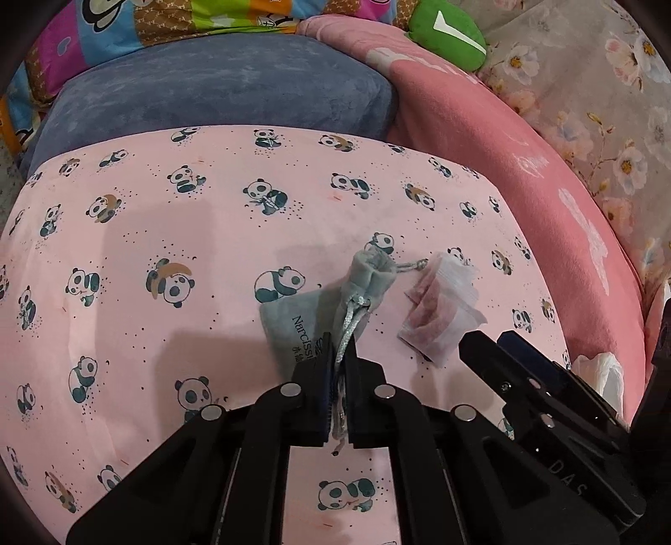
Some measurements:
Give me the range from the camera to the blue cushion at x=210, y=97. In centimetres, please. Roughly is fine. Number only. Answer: 25
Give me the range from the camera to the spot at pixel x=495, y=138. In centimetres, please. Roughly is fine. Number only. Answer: 34
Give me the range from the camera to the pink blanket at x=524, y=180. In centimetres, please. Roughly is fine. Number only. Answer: 32
